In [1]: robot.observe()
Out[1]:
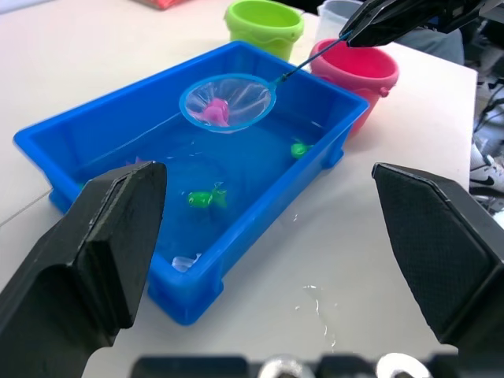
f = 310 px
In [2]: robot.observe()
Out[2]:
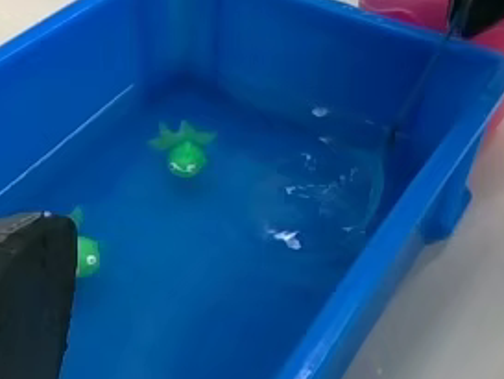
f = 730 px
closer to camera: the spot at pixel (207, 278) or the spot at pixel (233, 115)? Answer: spot at pixel (207, 278)
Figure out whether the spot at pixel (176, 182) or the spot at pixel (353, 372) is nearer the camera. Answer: spot at pixel (353, 372)
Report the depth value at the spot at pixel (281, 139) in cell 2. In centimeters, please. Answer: 37.8
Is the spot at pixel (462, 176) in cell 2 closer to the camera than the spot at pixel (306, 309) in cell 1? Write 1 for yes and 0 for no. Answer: 0
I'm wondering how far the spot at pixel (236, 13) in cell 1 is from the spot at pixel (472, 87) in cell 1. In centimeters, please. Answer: 44.4
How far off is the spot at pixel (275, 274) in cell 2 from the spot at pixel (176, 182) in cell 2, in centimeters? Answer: 7.1
